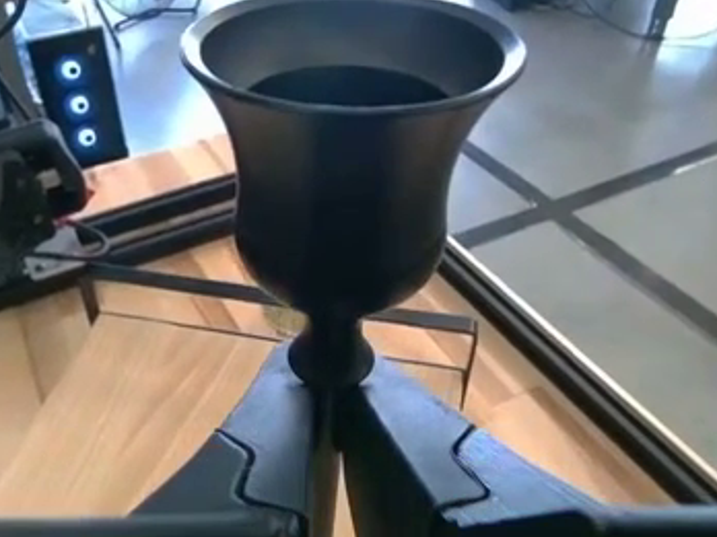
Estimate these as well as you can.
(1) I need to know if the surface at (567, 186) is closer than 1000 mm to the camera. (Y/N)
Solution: N
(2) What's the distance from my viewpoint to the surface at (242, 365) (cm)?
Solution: 33.7 cm
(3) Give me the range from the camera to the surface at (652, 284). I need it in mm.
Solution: 1914 mm
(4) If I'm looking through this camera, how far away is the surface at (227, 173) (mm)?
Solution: 695 mm
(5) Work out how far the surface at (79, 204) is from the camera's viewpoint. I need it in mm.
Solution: 375 mm
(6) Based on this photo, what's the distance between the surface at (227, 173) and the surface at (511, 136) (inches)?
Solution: 76.7 in
